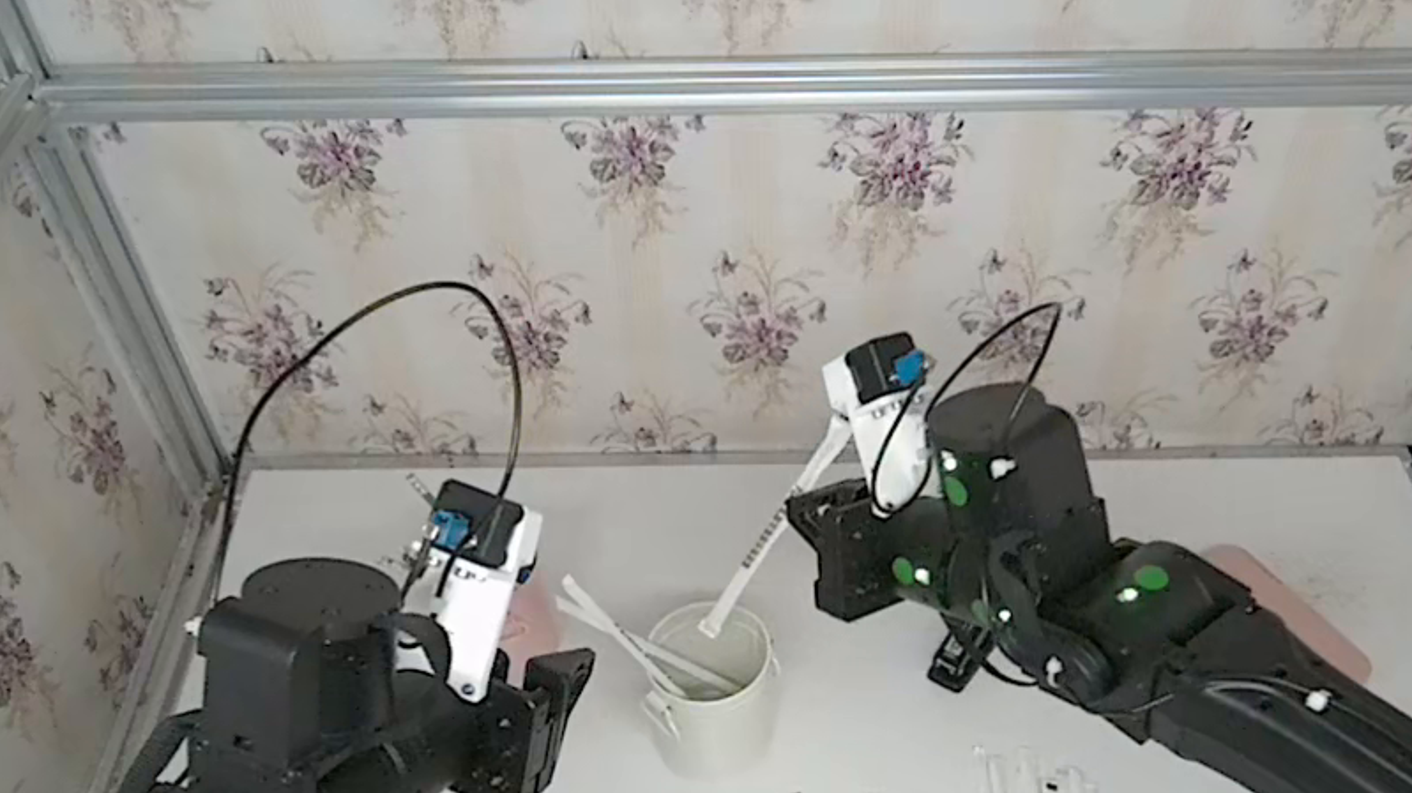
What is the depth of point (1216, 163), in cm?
106.1
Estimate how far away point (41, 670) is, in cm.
100.6
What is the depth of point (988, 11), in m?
0.960
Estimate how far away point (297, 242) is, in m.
1.082
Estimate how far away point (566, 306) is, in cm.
115.0
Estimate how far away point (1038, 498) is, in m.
0.585
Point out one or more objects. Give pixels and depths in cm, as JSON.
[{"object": "bundle of wrapped straws", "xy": [683, 673], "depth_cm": 97.0}]
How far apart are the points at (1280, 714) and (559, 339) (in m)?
0.813
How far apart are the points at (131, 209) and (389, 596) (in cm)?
75.0
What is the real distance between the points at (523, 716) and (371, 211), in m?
0.664
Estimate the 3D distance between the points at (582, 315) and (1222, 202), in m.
0.558
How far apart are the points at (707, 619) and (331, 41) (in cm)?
52.3
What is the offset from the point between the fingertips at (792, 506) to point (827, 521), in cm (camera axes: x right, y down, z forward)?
1.8, 1.5, -10.7
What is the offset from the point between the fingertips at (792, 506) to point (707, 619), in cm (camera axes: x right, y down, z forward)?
-5.8, 7.2, 10.5
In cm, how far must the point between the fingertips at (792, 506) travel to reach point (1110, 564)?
23.7
